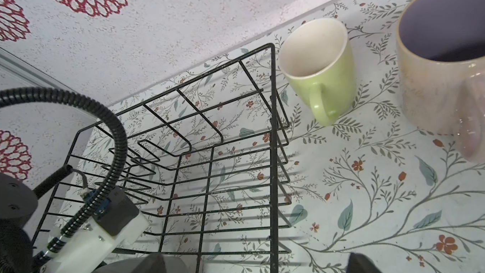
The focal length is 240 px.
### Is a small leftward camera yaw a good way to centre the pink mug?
No

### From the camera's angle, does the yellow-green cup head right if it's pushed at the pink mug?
Yes

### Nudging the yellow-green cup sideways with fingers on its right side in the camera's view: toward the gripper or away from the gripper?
Toward the gripper

